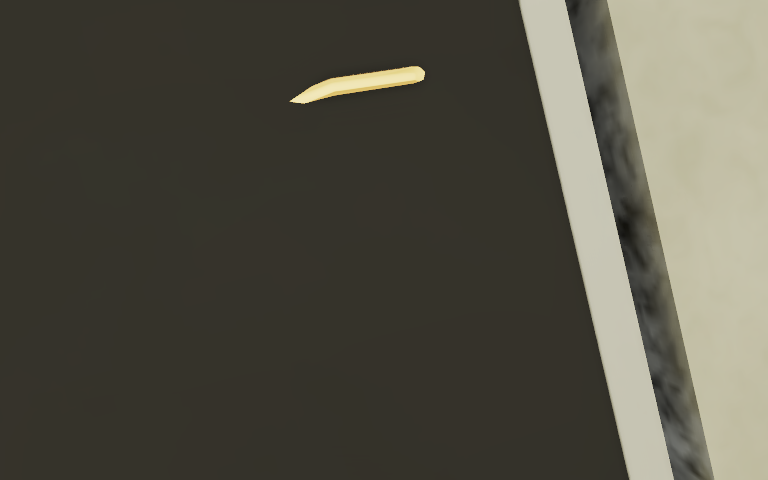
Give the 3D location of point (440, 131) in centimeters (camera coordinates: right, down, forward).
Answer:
(3.5, -6.6, 31.9)

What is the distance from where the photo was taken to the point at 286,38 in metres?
0.307

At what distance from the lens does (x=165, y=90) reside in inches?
11.78

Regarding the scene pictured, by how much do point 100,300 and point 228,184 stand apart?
0.320 ft

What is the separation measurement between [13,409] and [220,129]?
0.641 feet

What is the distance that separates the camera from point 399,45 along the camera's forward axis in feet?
1.034

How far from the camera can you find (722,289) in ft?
1.121

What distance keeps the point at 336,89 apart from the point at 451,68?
7.2 centimetres

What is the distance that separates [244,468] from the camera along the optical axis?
1.008ft

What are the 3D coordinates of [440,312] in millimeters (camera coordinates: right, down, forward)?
(35, 45, 320)

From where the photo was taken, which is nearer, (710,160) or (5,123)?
(5,123)

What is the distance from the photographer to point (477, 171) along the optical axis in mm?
322

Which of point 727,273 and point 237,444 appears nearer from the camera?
point 237,444

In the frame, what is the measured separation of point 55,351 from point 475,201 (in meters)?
0.259

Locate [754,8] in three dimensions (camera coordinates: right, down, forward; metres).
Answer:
(0.243, -0.152, 0.342)

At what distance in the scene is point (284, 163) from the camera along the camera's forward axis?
1.010 ft

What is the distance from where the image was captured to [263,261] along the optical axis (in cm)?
30.7

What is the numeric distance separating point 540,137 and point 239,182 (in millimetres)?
187

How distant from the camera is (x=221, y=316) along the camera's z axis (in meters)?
0.305

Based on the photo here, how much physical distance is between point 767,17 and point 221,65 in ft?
1.157

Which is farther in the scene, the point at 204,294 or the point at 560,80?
the point at 560,80
